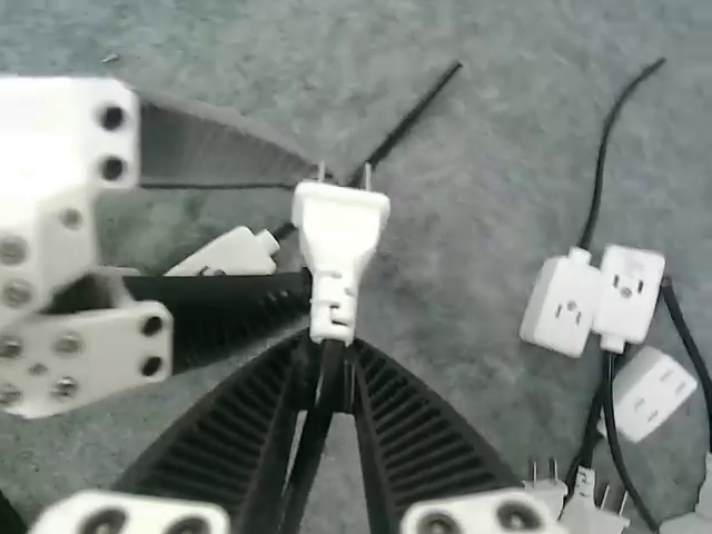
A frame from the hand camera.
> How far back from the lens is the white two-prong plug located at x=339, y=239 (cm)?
Somewhere near 11.7 cm.
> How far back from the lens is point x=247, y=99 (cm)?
Somewhere near 25.5 cm.
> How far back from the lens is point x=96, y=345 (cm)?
Somewhere near 10.7 cm.
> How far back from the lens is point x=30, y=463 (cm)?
Somewhere near 24.0 cm.
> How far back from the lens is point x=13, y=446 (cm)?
Somewhere near 23.9 cm.
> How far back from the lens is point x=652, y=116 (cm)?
Somewhere near 29.2 cm.
